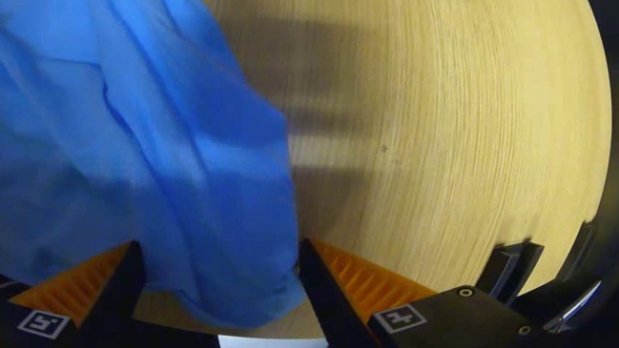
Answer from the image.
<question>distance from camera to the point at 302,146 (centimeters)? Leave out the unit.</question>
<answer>15.1</answer>
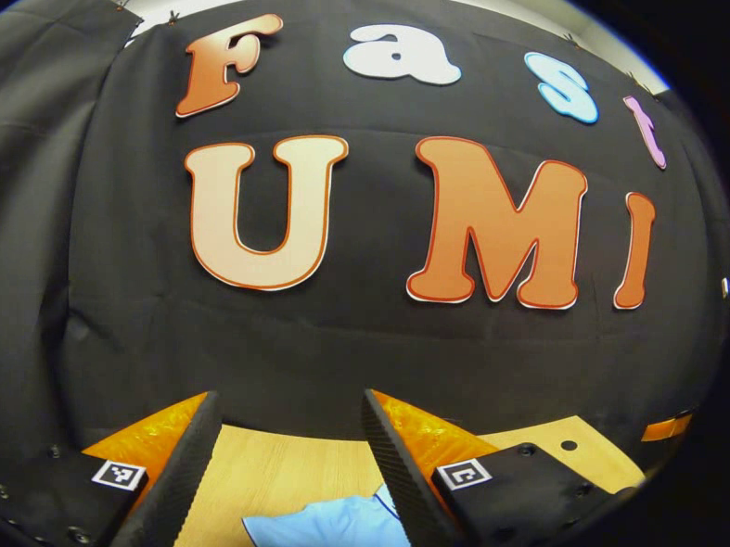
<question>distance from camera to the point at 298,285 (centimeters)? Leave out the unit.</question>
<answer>51.8</answer>
